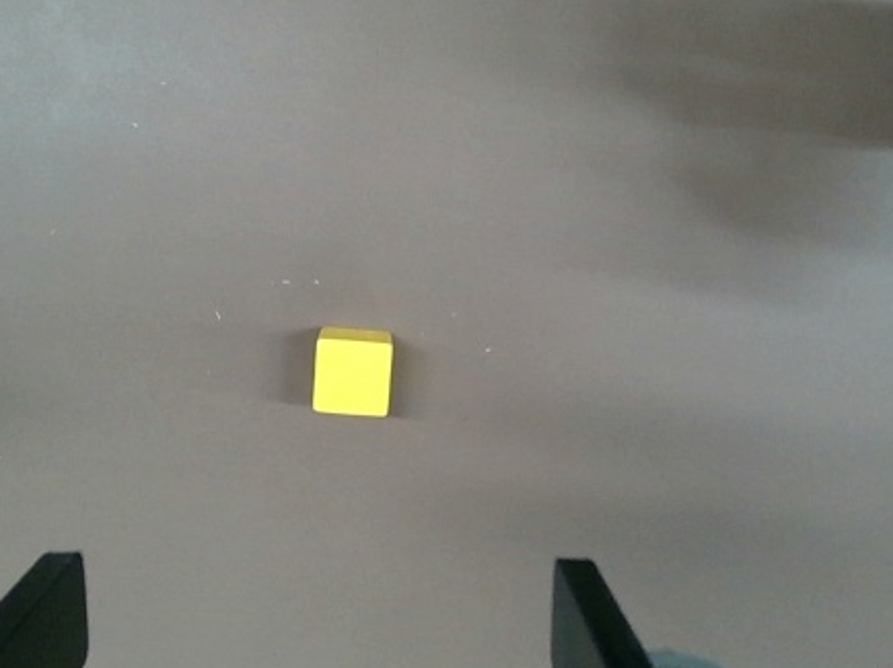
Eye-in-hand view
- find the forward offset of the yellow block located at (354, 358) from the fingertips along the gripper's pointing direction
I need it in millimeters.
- 352 millimeters.
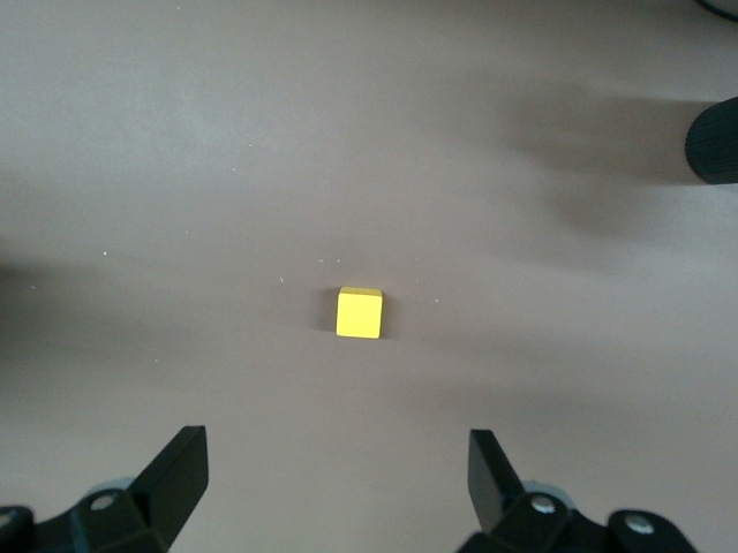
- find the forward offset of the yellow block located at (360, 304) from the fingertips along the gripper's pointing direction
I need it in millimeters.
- 341 millimeters.
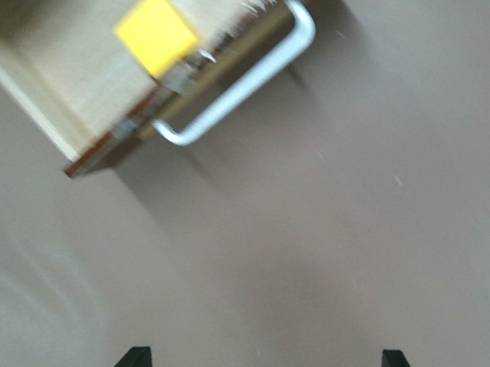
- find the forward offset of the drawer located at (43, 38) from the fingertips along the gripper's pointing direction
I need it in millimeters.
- 233 millimeters.
